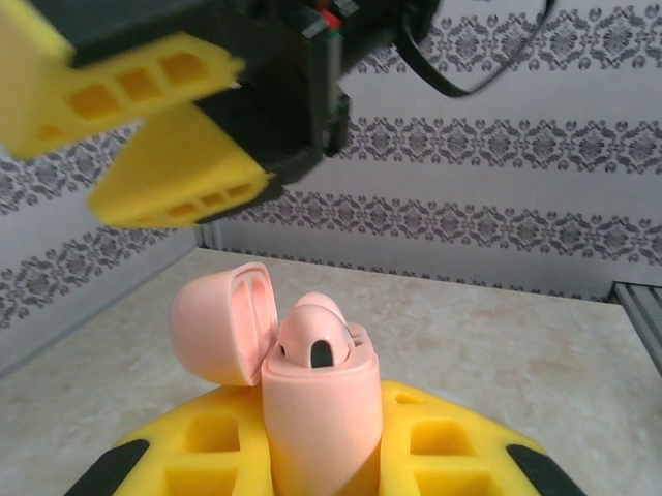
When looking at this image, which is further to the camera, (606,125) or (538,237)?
(538,237)

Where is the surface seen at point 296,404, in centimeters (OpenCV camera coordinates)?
(-0.4, 2.3, 6.0)

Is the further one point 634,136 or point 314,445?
point 634,136

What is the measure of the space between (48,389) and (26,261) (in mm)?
171

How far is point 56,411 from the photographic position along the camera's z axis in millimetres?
419

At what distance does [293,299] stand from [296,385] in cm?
54.9

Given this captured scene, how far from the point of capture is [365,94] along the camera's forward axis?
25.08 inches

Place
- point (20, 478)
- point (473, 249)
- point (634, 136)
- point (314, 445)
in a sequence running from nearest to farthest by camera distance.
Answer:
1. point (314, 445)
2. point (20, 478)
3. point (634, 136)
4. point (473, 249)

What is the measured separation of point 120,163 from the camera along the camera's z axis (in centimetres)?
15.2

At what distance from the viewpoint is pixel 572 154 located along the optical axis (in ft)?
1.866

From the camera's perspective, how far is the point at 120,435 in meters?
0.390

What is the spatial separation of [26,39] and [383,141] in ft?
2.002

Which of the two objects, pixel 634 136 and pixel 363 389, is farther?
pixel 634 136

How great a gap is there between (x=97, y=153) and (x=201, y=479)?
65.1 centimetres

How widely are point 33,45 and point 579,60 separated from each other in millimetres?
625

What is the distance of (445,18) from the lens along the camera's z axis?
1.823ft

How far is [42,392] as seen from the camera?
44.7cm

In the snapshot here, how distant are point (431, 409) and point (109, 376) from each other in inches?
19.33

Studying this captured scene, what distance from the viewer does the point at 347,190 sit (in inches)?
28.07

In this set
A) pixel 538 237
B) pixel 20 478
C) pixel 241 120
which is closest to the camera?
pixel 241 120

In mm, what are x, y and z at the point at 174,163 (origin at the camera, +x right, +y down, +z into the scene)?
(-56, -33, 151)

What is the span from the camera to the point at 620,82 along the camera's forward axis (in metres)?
0.517

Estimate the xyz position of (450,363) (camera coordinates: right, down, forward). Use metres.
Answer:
(0.146, 0.129, 0.468)
